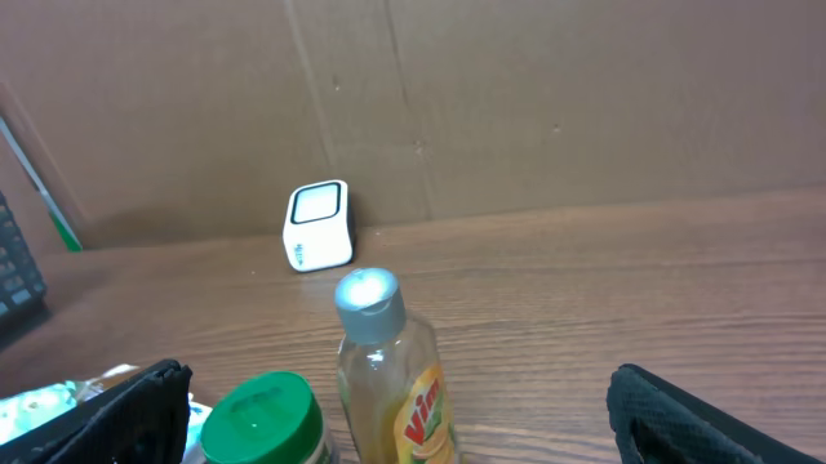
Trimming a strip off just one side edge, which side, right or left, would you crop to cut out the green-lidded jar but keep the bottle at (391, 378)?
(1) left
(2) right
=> (1)
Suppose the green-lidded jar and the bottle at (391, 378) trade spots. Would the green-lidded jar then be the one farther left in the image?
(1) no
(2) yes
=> (1)
